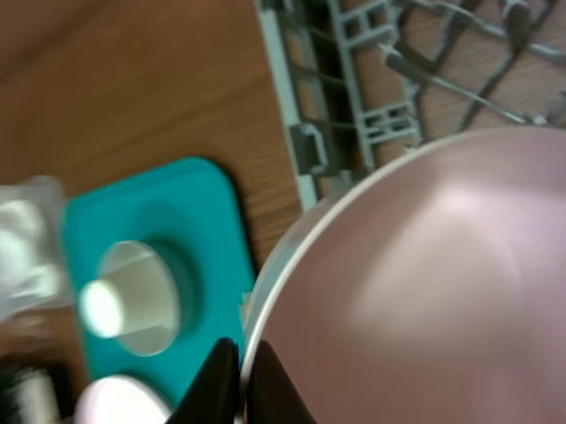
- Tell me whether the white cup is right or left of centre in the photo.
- Left
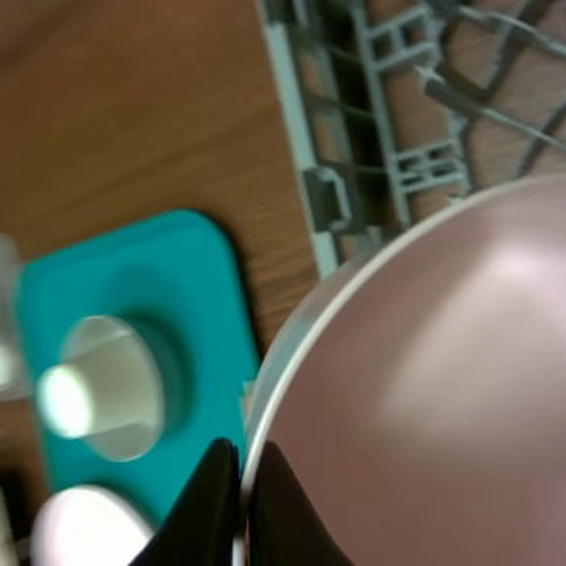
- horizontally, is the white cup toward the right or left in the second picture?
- Left
